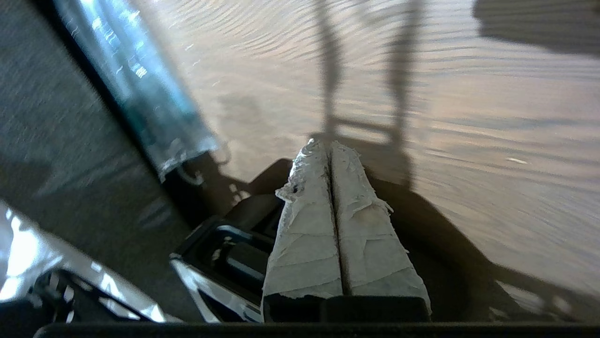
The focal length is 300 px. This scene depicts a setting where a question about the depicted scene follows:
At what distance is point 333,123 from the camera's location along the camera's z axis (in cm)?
43.4

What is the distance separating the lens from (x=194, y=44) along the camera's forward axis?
0.479m

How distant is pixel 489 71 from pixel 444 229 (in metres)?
0.257

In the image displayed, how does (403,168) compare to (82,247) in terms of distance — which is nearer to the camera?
(403,168)

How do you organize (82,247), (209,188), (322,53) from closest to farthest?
(322,53)
(82,247)
(209,188)

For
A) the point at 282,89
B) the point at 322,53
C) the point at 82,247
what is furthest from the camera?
the point at 82,247

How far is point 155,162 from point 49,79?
22.3cm

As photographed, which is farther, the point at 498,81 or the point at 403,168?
the point at 403,168

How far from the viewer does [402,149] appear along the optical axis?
0.399 meters

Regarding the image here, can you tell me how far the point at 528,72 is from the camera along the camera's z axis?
27.0 centimetres

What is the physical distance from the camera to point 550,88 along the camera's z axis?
268 millimetres

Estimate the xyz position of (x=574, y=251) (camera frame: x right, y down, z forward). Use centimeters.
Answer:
(33.6, 10.0, 37.0)

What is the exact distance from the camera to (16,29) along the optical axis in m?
0.444

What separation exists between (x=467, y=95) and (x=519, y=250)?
25.1 cm

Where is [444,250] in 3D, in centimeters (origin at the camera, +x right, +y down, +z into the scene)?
(23.2, 13.0, 49.1)

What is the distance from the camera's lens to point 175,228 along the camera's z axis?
78.0 centimetres

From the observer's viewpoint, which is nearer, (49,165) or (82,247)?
(49,165)

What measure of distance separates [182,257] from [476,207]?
39.3 centimetres

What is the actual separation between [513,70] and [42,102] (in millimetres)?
650

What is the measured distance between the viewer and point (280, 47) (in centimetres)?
39.4

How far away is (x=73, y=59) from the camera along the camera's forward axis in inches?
20.20

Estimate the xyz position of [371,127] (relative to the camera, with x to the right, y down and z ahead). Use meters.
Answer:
(0.093, -0.056, 0.402)

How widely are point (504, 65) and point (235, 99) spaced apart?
15.12 inches
